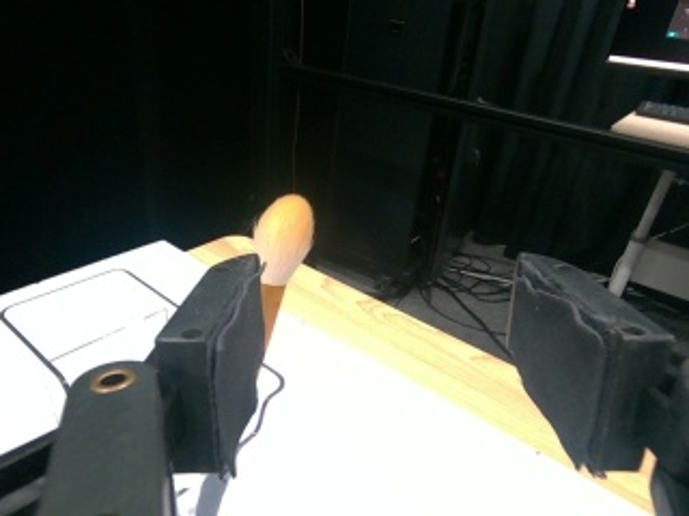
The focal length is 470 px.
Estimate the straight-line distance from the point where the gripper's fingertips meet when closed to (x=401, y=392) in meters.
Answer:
0.243

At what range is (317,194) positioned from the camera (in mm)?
1620

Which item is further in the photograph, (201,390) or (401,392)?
(401,392)

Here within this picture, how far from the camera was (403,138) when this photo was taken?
4.689 feet

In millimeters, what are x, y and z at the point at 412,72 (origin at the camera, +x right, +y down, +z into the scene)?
(195, -535, 1340)

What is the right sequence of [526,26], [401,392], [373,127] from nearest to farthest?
[401,392], [373,127], [526,26]

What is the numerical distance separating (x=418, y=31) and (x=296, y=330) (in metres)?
1.157

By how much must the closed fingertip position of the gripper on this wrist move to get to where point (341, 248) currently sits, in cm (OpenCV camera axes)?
(-2.0, -4.2, 159.9)

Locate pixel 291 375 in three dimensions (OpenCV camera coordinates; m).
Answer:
(-0.038, 0.085, 0.341)

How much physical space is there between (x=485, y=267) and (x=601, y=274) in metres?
0.463

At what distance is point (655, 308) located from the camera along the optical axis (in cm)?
175.5

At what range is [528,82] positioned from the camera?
1.773 m

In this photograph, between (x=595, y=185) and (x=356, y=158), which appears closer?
(x=356, y=158)

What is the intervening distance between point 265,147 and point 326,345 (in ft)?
3.263

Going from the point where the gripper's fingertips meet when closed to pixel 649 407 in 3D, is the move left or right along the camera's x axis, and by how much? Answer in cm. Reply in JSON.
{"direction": "right", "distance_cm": 3.5}

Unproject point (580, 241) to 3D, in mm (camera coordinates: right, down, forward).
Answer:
(949, -65, 1874)

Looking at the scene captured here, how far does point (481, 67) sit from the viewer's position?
131.8cm

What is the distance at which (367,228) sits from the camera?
163.0 centimetres

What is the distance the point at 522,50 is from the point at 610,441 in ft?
6.368

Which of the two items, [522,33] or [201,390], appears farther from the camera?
[522,33]

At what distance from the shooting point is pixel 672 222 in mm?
1492

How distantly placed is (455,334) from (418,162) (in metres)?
0.571

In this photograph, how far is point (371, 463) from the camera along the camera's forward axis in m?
0.281

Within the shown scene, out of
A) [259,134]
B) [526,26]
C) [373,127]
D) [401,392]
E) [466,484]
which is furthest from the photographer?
[526,26]

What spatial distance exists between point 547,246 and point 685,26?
3.055 ft

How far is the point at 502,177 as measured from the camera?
194.4cm

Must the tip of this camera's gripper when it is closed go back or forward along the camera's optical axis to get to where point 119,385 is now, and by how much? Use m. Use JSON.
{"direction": "back", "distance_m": 0.049}
